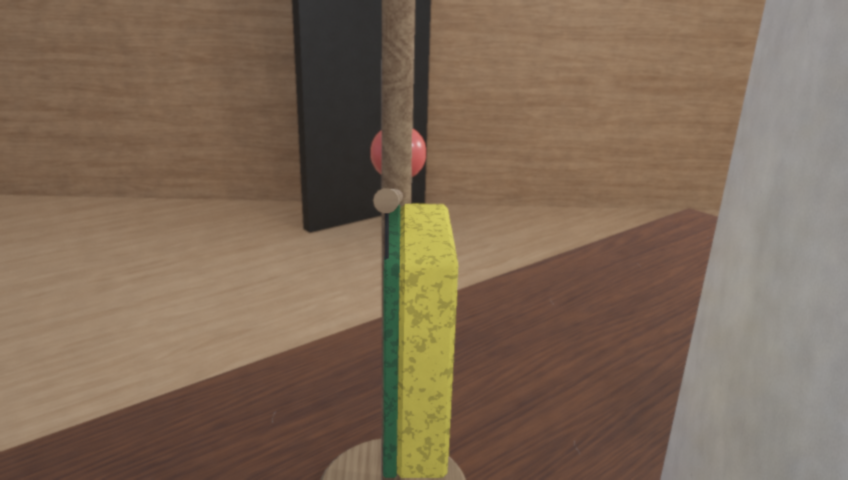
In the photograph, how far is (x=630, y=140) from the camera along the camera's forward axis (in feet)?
9.85

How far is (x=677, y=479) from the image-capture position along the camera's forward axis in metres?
0.36

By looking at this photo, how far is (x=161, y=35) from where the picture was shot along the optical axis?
9.155 ft

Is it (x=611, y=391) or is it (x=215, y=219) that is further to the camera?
(x=215, y=219)

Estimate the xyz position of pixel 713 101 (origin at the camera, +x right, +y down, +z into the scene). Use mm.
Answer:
(1364, -653, 2937)

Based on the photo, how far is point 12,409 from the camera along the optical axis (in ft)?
5.13

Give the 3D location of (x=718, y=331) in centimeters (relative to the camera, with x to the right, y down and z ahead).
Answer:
(14.7, 4.6, 31.1)

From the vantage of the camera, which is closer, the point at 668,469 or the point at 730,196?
the point at 730,196

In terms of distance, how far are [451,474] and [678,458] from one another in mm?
193

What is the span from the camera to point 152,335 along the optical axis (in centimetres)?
190.5

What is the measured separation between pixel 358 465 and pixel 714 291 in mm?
313

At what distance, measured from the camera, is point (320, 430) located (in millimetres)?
565

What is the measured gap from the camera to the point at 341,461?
1.673ft

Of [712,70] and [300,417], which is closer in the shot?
[300,417]

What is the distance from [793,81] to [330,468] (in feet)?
1.38

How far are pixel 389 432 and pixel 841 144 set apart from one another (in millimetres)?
192

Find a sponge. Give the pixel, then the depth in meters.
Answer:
[418, 341], 0.244 meters

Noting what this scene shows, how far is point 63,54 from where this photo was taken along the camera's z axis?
110.85 inches
